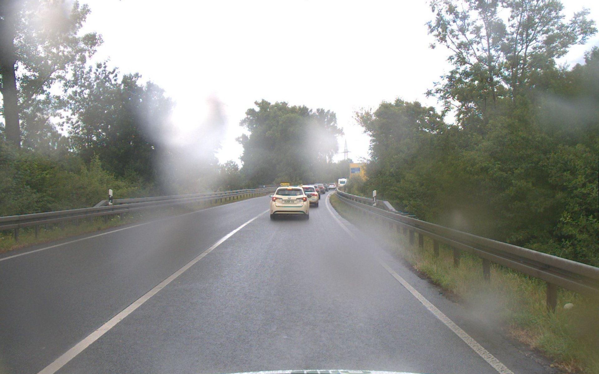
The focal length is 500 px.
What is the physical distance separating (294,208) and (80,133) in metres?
21.3

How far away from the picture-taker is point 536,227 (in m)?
9.91

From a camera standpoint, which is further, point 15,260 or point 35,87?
point 35,87

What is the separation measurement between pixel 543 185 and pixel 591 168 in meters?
2.01

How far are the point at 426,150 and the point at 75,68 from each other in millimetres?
23369

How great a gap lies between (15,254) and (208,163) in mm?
32076

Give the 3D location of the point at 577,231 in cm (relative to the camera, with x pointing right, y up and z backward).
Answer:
(420, -69, -775)

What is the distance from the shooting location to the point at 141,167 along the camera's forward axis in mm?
31336

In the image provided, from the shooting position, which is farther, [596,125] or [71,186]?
[71,186]

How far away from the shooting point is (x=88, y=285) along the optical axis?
7698mm

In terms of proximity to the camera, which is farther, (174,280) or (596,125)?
(596,125)

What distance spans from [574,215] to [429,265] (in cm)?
254

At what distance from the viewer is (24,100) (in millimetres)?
31832

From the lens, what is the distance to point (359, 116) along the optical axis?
129 ft

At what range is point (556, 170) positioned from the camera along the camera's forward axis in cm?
936

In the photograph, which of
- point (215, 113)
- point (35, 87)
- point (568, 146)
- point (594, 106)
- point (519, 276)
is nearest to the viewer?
point (519, 276)

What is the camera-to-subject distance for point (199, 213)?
2696 centimetres

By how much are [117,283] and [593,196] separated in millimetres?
7477

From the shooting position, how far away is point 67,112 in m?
32.9

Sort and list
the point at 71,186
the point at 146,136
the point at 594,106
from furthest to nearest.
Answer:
the point at 146,136
the point at 71,186
the point at 594,106

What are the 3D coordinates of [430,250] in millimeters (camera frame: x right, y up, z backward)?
(2946, -1492, -11779)

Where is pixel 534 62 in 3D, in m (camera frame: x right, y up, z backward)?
(9.08, 4.56, -19.88)

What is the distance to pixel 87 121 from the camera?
31795 millimetres
